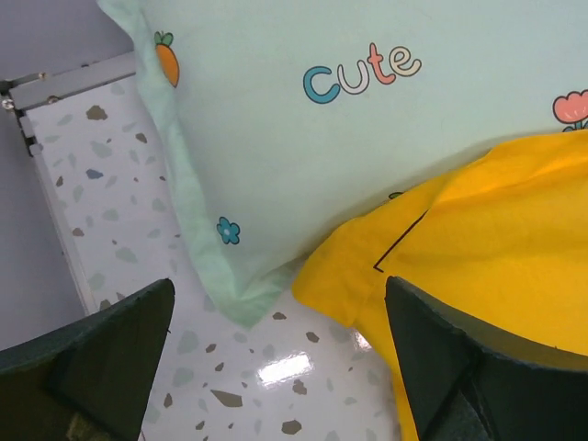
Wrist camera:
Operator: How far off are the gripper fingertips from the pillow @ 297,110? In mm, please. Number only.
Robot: 150
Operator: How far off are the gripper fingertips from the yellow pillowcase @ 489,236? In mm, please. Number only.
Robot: 188
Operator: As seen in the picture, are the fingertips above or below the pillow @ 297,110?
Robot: below
